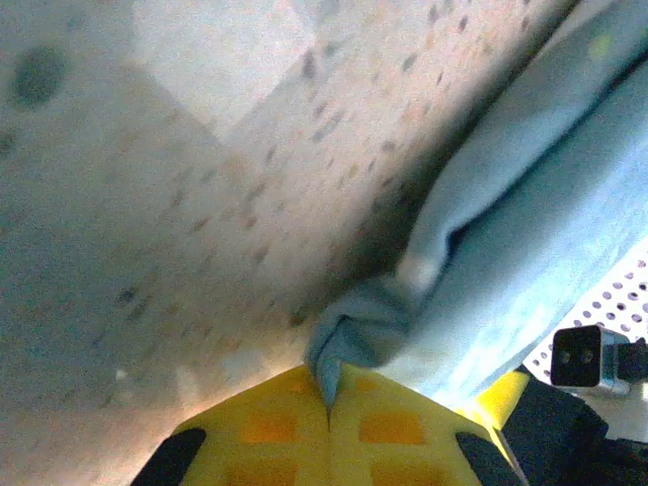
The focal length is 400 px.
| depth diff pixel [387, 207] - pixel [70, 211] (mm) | 35 |
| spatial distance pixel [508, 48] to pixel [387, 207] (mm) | 34 |
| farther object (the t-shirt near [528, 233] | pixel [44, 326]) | t-shirt near [528, 233] |
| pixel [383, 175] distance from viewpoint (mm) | 67 |
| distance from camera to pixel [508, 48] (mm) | 66 |
